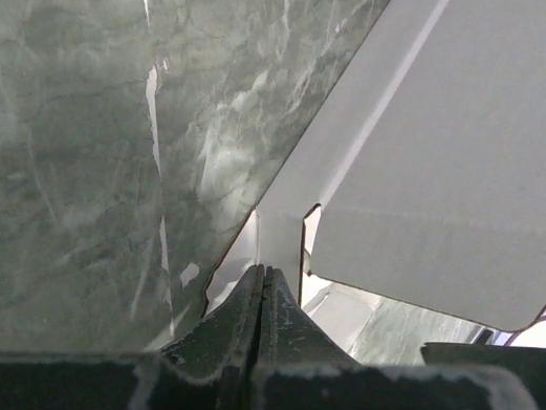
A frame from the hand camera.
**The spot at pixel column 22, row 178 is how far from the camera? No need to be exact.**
100 mm.

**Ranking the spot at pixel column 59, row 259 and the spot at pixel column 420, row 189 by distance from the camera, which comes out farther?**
The spot at pixel column 420, row 189.

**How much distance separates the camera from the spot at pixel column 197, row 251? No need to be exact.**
145 mm.

